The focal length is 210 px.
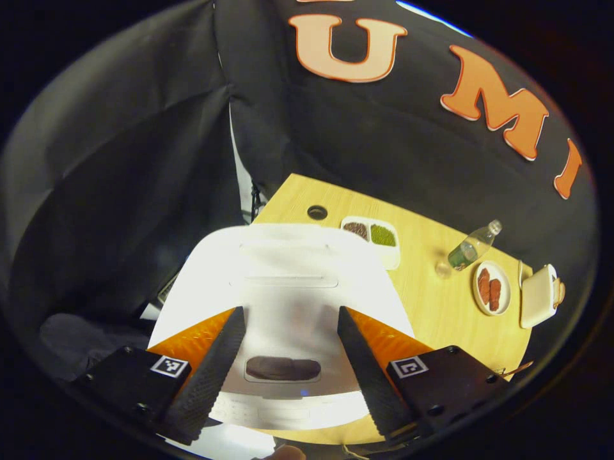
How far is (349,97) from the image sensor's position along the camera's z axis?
458mm

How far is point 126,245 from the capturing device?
1.526ft

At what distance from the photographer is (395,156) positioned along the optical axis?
54.7 centimetres

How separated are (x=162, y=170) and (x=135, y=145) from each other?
0.153 meters

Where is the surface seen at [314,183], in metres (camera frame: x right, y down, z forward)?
(0.027, -0.184, 0.689)

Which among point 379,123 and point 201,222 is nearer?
point 379,123

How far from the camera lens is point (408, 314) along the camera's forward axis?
40.2 centimetres

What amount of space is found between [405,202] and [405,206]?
0.052ft

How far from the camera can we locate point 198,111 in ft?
1.686

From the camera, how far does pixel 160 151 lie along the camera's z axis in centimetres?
46.1

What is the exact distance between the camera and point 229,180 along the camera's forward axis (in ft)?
2.975

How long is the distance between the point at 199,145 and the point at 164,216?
32.4 cm

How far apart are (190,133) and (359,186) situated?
63.7 centimetres

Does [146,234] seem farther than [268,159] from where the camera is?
No

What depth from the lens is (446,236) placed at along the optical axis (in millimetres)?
564

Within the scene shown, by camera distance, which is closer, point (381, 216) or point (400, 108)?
point (400, 108)

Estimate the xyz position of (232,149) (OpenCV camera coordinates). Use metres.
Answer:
(-0.329, -0.416, 0.809)

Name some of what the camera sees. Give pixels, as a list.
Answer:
- white rice cooker [284,287]
- white toaster [539,296]
- plastic bottle [474,245]
- dark oval button [282,368]
